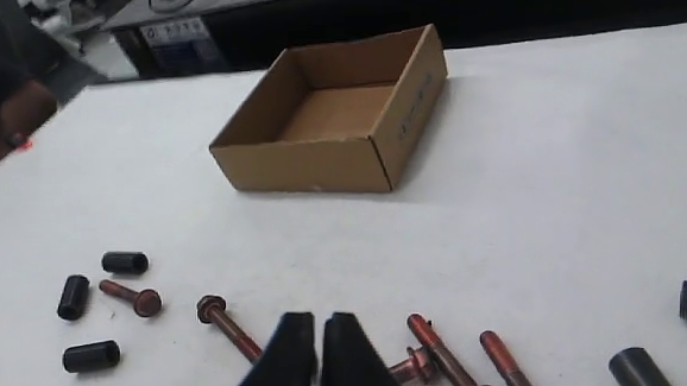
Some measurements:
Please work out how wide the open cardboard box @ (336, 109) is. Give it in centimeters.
Looks like 18.6 cm.
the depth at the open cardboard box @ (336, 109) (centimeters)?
The camera is 53.2 cm from the open cardboard box @ (336, 109).
